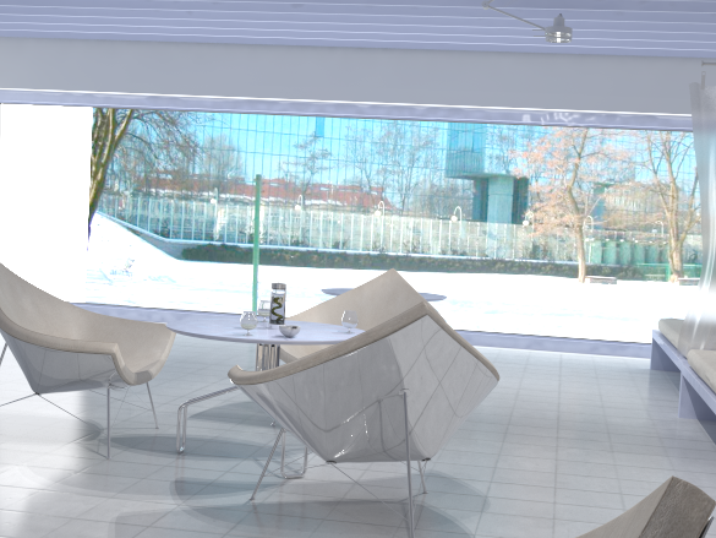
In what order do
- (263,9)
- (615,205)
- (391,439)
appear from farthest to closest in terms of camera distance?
1. (615,205)
2. (263,9)
3. (391,439)

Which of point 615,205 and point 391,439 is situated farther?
point 615,205

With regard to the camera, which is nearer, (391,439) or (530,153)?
(391,439)

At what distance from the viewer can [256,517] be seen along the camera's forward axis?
3562 mm

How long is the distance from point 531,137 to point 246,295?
10.9ft

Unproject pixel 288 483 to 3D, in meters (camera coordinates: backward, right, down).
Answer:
(-4.05, -0.26, 0.80)

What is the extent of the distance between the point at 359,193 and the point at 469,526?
7618 mm

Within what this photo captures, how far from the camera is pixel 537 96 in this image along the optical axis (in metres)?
8.91

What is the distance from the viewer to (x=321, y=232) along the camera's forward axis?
1111cm

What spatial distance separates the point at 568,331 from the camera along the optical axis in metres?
10.7

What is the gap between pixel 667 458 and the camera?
191 inches

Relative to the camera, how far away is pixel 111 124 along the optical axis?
11.5 metres

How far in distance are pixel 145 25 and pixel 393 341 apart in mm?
6196

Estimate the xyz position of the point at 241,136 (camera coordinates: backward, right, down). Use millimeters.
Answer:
(-11238, -1195, -1360)

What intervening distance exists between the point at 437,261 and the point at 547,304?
1.18 metres

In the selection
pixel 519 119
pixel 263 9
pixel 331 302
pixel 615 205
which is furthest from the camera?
pixel 615 205

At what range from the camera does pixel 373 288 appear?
5619 mm

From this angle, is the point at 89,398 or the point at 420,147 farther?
the point at 420,147

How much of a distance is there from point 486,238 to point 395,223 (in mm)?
925

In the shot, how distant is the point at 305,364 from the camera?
3.29 m

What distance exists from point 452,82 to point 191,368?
3541mm

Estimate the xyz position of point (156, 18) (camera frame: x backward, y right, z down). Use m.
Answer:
(-8.74, -1.61, -1.99)

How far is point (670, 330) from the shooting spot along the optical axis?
7151mm
